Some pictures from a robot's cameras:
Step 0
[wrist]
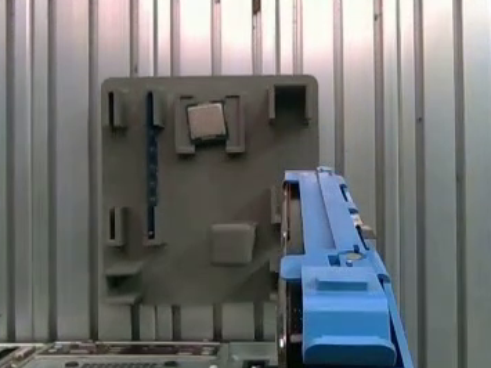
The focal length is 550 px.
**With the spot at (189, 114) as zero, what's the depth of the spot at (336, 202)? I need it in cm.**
Looks like -36.1 cm.

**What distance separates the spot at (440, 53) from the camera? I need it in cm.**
53.0 cm from the camera.

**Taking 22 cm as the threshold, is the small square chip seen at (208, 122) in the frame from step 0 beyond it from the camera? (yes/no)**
yes

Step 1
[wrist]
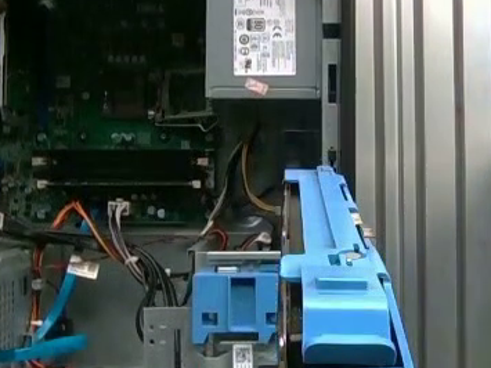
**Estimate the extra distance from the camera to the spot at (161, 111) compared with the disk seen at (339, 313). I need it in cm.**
Just about 41.5 cm.

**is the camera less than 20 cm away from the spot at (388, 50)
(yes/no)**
no

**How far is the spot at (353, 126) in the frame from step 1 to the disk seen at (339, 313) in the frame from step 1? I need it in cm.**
Somewhere around 27.3 cm.

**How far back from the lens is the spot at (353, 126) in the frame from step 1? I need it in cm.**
It's 36.3 cm away.

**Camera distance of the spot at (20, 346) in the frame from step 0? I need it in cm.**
Roughly 52.9 cm from the viewpoint.

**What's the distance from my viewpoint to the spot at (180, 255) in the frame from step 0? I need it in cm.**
Depth: 53.6 cm.

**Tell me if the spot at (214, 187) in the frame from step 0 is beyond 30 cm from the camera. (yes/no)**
yes

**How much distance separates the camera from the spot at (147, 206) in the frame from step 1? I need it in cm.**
Estimated at 51.8 cm.

